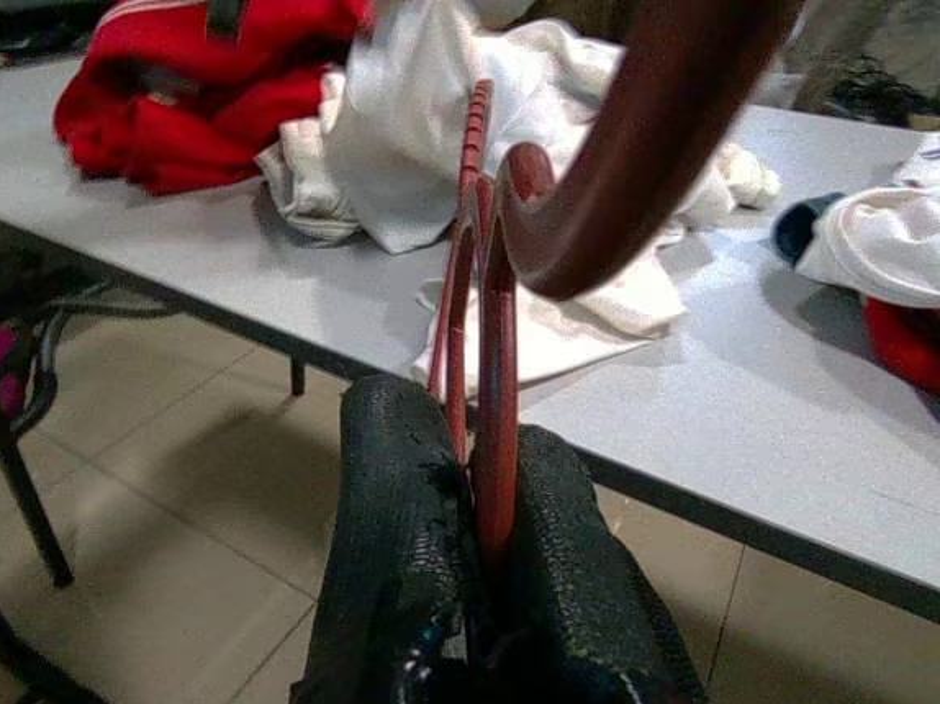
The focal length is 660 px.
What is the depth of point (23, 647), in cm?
91.8
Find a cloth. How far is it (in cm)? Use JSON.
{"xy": [876, 244], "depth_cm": 31.4}
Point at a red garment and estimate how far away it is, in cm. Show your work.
Position in the image: (195, 135)
Opposite edges: (61, 97), (320, 97)
Apparent size = 320 - 61 = 259 px
Actual size ≈ 19.5 cm
Depth = focal length × actual size / apparent size = 660 × 19.5 / 259 = 49.7 cm
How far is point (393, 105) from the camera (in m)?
0.39
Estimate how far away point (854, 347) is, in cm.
35.1
